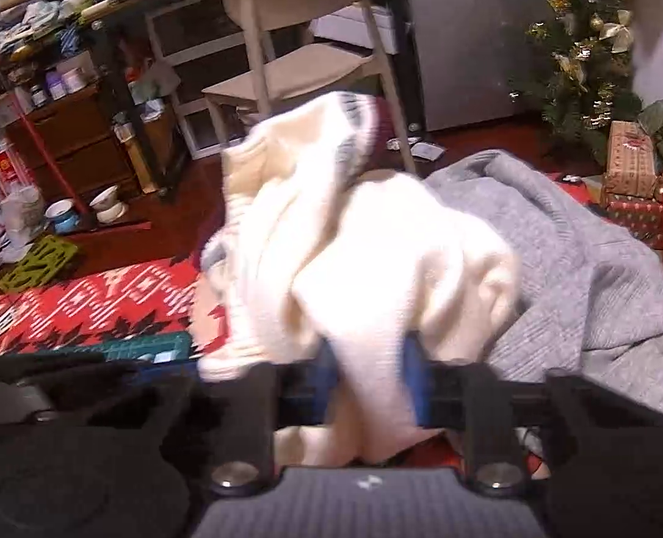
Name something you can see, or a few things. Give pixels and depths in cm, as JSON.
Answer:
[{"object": "grey sweater", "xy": [587, 269], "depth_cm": 18.1}]

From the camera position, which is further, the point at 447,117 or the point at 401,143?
the point at 447,117

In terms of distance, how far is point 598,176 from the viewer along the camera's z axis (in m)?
1.050

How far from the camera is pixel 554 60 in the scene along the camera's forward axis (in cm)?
103.6

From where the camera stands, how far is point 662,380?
0.509 feet

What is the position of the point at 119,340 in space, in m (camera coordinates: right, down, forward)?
(-0.156, 0.054, 0.303)

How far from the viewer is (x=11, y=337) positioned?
0.338 metres

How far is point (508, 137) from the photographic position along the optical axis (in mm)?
1340

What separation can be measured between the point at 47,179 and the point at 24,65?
478mm

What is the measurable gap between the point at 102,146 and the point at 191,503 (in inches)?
69.14

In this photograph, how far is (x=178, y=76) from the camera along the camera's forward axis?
153.6 centimetres

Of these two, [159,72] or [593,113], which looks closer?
[593,113]

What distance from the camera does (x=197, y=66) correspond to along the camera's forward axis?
5.127ft

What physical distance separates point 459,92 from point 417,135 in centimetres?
20.5

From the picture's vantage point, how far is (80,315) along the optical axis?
33.7cm

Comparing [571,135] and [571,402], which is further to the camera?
[571,135]

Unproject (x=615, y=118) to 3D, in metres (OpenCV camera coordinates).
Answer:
(0.770, -0.404, 1.007)

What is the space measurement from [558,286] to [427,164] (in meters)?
1.201
